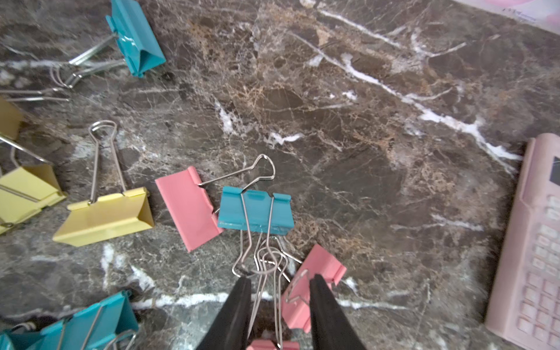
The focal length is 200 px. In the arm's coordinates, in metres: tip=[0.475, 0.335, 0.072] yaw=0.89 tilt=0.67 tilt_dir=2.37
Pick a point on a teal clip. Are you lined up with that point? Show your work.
Teal clip: pixel (257, 198)
Where the gripper would land if lowered straight down: (273, 263)
Offset right in the picture ≈ -0.012 m
Offset up in the picture ≈ 0.043 m
Picture right, in the arm's axes = (cos(yaw), sin(yaw)) = (cos(0.89), sin(0.89)) = (0.629, 0.777)
Picture up, in the arm's axes = (-sin(yaw), cos(yaw)) = (-0.777, 0.629)
Move = offset right × picture right + offset up × picture up = -0.012 × (0.629, 0.777) + 0.043 × (-0.777, 0.629) = (-0.041, 0.018) m
New position = tip + move = (0.475, 0.335) + (-0.041, 0.018) = (0.434, 0.353) m
Distance to move = √((-0.041)² + 0.018²) = 0.045 m
Lined up (within 0.02 m)? 0.045 ≥ 0.02, so no
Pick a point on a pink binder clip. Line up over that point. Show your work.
Pink binder clip: pixel (319, 263)
Where the gripper would land if lowered straight down: (273, 263)
Offset right in the picture ≈ 0.034 m
Offset up in the picture ≈ 0.001 m
Picture right, in the arm's axes = (cos(yaw), sin(yaw)) = (cos(0.89), sin(0.89)) = (0.629, 0.777)
Picture up, in the arm's axes = (-sin(yaw), cos(yaw)) = (-0.777, 0.629)
Move = offset right × picture right + offset up × picture up = 0.034 × (0.629, 0.777) + 0.001 × (-0.777, 0.629) = (0.021, 0.027) m
New position = tip + move = (0.475, 0.335) + (0.021, 0.027) = (0.496, 0.362) m
Distance to move = √(0.021² + 0.027²) = 0.034 m
Lined up before the move (within 0.02 m)? 0.034 ≥ 0.02, so no
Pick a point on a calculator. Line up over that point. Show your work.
Calculator: pixel (508, 311)
Where the gripper would land if lowered straight down: (273, 263)
Offset right in the picture ≈ 0.174 m
Offset up in the picture ≈ -0.030 m
Picture right, in the arm's axes = (cos(yaw), sin(yaw)) = (cos(0.89), sin(0.89)) = (0.629, 0.777)
Picture up, in the arm's axes = (-sin(yaw), cos(yaw)) = (-0.777, 0.629)
Move = offset right × picture right + offset up × picture up = 0.174 × (0.629, 0.777) + (-0.030) × (-0.777, 0.629) = (0.133, 0.116) m
New position = tip + move = (0.475, 0.335) + (0.133, 0.116) = (0.608, 0.451) m
Distance to move = √(0.133² + 0.116²) = 0.176 m
Lined up before the move (within 0.02 m)? 0.176 ≥ 0.02, so no
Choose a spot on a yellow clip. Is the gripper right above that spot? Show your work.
Yellow clip: pixel (108, 216)
Where the gripper would land if lowered straight down: (273, 263)
Offset right in the picture ≈ -0.112 m
Offset up in the picture ≈ 0.030 m
Picture right, in the arm's axes = (cos(yaw), sin(yaw)) = (cos(0.89), sin(0.89)) = (0.629, 0.777)
Picture up, in the arm's axes = (-sin(yaw), cos(yaw)) = (-0.777, 0.629)
Move = offset right × picture right + offset up × picture up = -0.112 × (0.629, 0.777) + 0.030 × (-0.777, 0.629) = (-0.094, -0.068) m
New position = tip + move = (0.475, 0.335) + (-0.094, -0.068) = (0.381, 0.267) m
Distance to move = √((-0.094)² + (-0.068)²) = 0.116 m
Lined up (within 0.02 m)? 0.116 ≥ 0.02, so no
